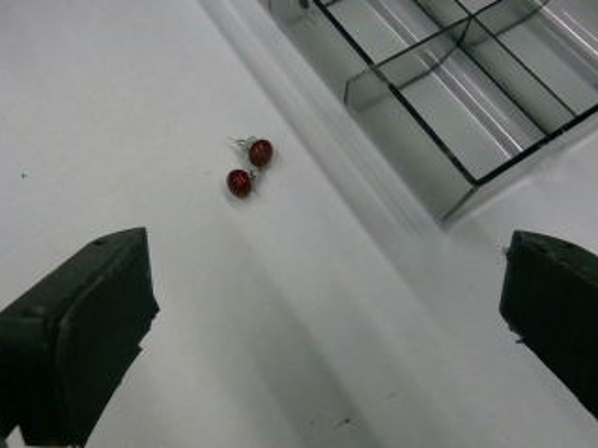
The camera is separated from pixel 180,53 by 190 millimetres.
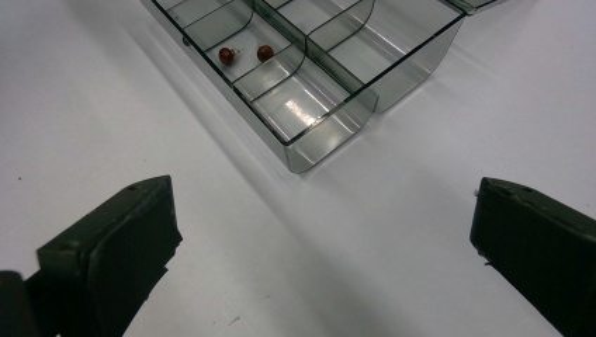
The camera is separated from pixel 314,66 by 204 millimetres.
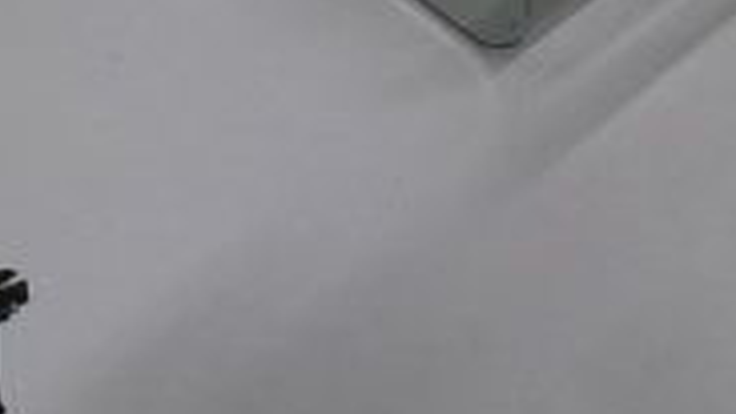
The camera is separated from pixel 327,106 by 198 millimetres.
